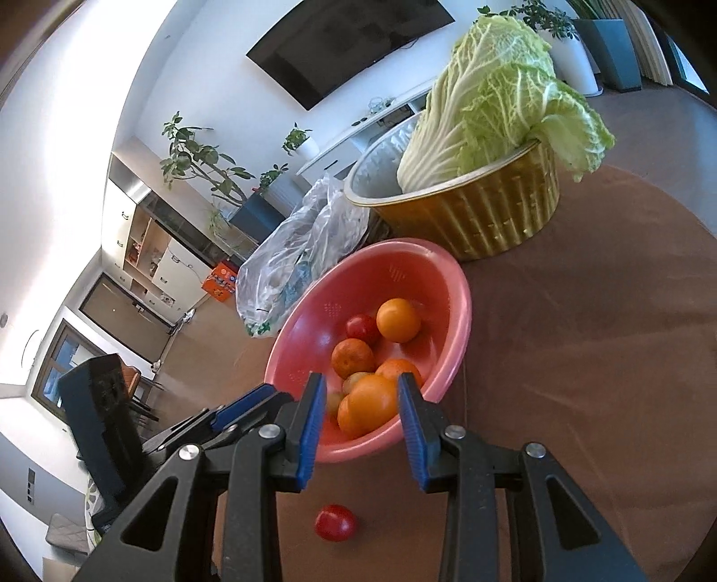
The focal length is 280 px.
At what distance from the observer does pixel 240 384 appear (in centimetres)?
40.3

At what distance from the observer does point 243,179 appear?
2.191m

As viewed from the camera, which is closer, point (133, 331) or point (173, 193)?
point (173, 193)

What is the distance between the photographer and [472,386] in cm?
17.7

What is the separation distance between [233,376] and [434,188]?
1.418ft

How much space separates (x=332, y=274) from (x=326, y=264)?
0.088 feet

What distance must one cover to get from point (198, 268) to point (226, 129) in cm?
193.1

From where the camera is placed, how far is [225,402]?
40.7 centimetres

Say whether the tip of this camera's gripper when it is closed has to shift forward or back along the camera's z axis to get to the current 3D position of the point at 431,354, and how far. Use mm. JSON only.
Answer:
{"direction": "forward", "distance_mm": 81}

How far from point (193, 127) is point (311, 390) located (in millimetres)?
2811

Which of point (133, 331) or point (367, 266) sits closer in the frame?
point (367, 266)

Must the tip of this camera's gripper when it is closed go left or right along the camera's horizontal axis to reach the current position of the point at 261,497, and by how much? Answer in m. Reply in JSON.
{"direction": "left", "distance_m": 0.025}

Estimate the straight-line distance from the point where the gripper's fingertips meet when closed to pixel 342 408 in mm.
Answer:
68

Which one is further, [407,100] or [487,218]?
[407,100]

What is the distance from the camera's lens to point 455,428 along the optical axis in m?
0.080

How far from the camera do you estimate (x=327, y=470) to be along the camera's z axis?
8.23 inches

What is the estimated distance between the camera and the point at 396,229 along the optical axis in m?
0.260

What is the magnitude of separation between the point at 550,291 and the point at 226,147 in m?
2.742

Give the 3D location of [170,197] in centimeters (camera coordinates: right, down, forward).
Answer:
(-202.9, -121.8, 226.2)

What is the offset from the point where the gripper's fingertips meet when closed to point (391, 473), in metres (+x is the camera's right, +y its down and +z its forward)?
(0.022, 0.083, 0.045)

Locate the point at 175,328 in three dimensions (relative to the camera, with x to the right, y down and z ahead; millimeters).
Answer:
(-3490, 337, 4366)

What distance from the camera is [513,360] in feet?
0.547

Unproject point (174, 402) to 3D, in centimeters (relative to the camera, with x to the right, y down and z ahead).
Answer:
(-202.4, 100.9, 239.0)

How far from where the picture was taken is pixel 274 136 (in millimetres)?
1914

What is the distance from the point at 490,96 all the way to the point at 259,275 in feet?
1.244

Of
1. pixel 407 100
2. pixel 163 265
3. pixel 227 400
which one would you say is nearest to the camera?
pixel 227 400

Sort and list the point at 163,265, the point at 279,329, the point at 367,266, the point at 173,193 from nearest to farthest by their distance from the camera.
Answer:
the point at 367,266 → the point at 279,329 → the point at 173,193 → the point at 163,265
